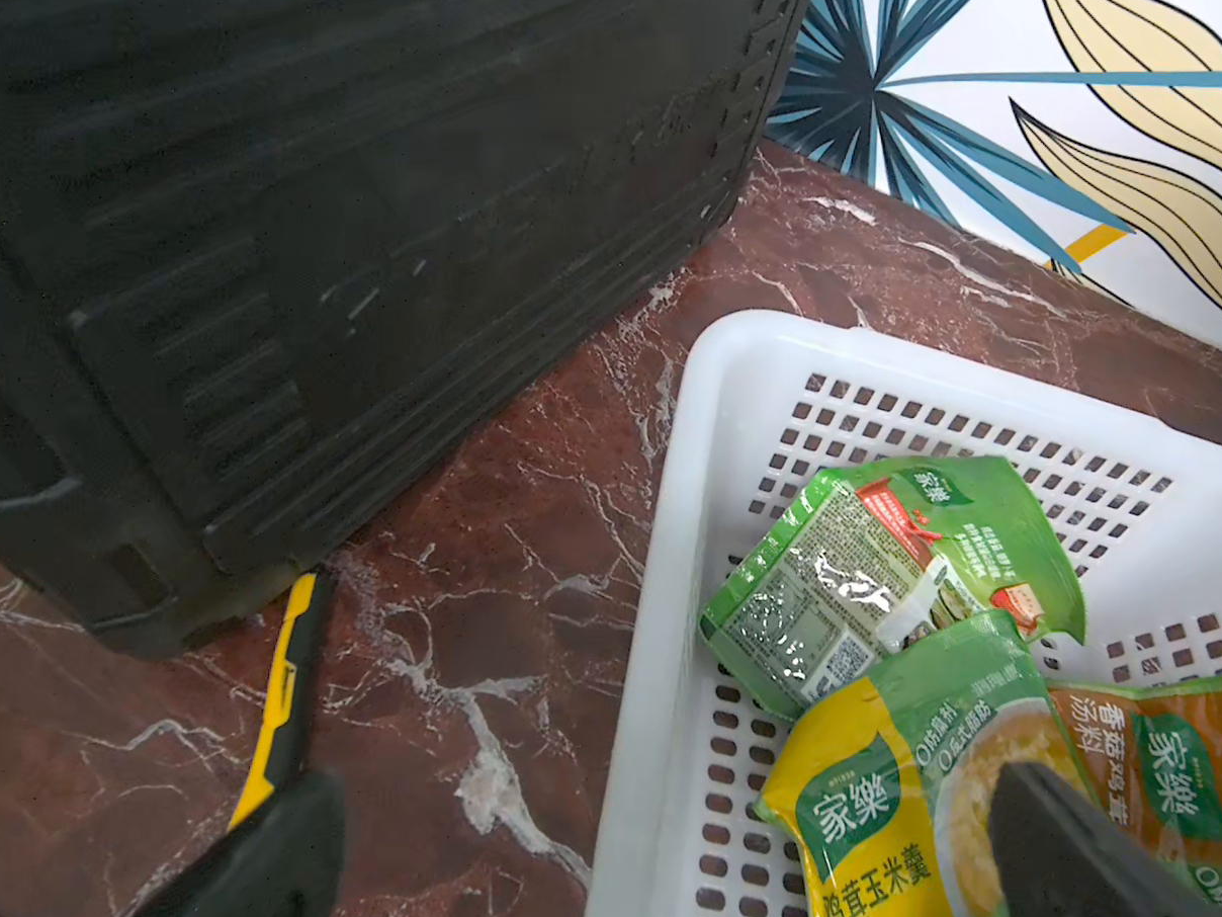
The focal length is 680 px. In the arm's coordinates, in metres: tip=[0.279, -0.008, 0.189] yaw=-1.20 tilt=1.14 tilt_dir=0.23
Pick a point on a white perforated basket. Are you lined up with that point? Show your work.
White perforated basket: pixel (661, 642)
Spot straight below the gripper: (517, 894)
Gap right in the image ≈ 0.019 m
Gap up in the image ≈ 0.046 m
Image right, in the arm's axes = (cos(yaw), sin(yaw)) = (cos(-1.20), sin(-1.20)) = (0.362, -0.932)
Image up, in the arm's axes = (-sin(yaw), cos(yaw)) = (0.932, 0.362)
Move = gap right × image right + gap up × image up = 0.019 × (0.362, -0.932) + 0.046 × (0.932, 0.362) = (0.050, -0.001) m
Goal = tip + move = (0.279, -0.008) + (0.050, -0.001) = (0.329, -0.009) m
Length of the move = √(0.050² + (-0.001)²) = 0.050 m
Lined up (within 0.02 m)? 0.050 ≥ 0.02, so no
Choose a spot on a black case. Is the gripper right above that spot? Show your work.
Black case: pixel (284, 172)
Spot straight below the gripper: (517, 894)
Gap right in the image ≈ -0.085 m
Gap up in the image ≈ 0.110 m
Image right, in the arm's axes = (cos(yaw), sin(yaw)) = (cos(-1.20), sin(-1.20)) = (0.362, -0.932)
Image up, in the arm's axes = (-sin(yaw), cos(yaw)) = (0.932, 0.362)
Move = gap right × image right + gap up × image up = -0.085 × (0.362, -0.932) + 0.110 × (0.932, 0.362) = (0.072, 0.119) m
Goal = tip + move = (0.279, -0.008) + (0.072, 0.119) = (0.351, 0.111) m
Length of the move = √(0.072² + 0.119²) = 0.139 m
Lined up (within 0.02 m)? 0.139 ≥ 0.02, so no
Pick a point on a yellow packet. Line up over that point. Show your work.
Yellow packet: pixel (854, 854)
Spot straight below the gripper: (517, 894)
Gap right in the image ≈ 0.108 m
Gap up in the image ≈ 0.010 m
Image right, in the arm's axes = (cos(yaw), sin(yaw)) = (cos(-1.20), sin(-1.20)) = (0.362, -0.932)
Image up, in the arm's axes = (-sin(yaw), cos(yaw)) = (0.932, 0.362)
Move = gap right × image right + gap up × image up = 0.108 × (0.362, -0.932) + 0.010 × (0.932, 0.362) = (0.048, -0.097) m
Goal = tip + move = (0.279, -0.008) + (0.048, -0.097) = (0.327, -0.105) m
Length of the move = √(0.048² + (-0.097)²) = 0.108 m
Lined up before the move (within 0.02 m)? 0.108 ≥ 0.02, so no
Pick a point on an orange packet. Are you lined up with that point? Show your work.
Orange packet: pixel (1202, 811)
Spot straight below the gripper: (517, 894)
Gap right in the image ≈ 0.250 m
Gap up in the image ≈ 0.024 m
Image right, in the arm's axes = (cos(yaw), sin(yaw)) = (cos(-1.20), sin(-1.20)) = (0.362, -0.932)
Image up, in the arm's axes = (-sin(yaw), cos(yaw)) = (0.932, 0.362)
Move = gap right × image right + gap up × image up = 0.250 × (0.362, -0.932) + 0.024 × (0.932, 0.362) = (0.113, -0.224) m
Goal = tip + move = (0.279, -0.008) + (0.113, -0.224) = (0.392, -0.232) m
Length of the move = √(0.113² + (-0.224)²) = 0.251 m
Lined up (within 0.02 m)? 0.251 ≥ 0.02, so no
